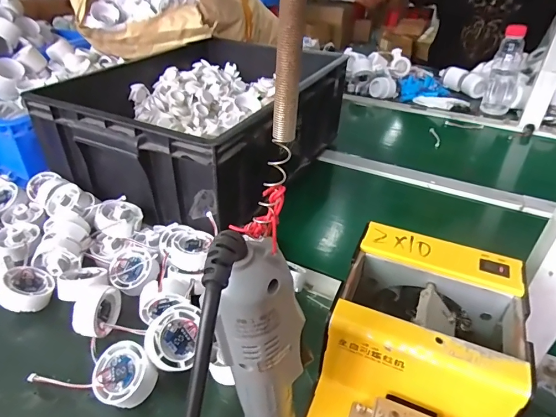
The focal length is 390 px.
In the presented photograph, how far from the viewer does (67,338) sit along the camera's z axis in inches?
16.25

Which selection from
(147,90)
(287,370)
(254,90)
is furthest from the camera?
(254,90)

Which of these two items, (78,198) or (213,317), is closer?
(213,317)

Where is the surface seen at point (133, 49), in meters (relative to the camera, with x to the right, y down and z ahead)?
(-0.314, -0.344, 0.839)

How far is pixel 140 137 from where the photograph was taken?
48.4 centimetres

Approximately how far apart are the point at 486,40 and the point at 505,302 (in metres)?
1.284

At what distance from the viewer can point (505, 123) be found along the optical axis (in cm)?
92.6

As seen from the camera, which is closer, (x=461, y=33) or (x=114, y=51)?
(x=114, y=51)

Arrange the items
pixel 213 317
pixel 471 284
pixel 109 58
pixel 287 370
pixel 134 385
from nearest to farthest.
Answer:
pixel 213 317, pixel 287 370, pixel 471 284, pixel 134 385, pixel 109 58

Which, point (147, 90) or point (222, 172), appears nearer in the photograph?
point (222, 172)

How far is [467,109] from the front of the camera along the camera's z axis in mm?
1000

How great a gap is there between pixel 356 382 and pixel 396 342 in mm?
55

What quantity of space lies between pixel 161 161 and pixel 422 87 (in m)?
0.835

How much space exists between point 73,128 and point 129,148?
108 millimetres

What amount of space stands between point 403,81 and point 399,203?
3.530 ft

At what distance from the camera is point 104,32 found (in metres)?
0.809

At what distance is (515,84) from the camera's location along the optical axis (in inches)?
37.71

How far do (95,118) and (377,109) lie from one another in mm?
799

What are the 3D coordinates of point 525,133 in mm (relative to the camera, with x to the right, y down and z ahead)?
(554, -168, 900)

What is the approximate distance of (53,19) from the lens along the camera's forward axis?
1.554 m

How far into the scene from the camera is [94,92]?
0.677 m

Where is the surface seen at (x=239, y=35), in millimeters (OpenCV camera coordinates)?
(-95, -424, 957)

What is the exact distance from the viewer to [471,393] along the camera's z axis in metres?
0.276
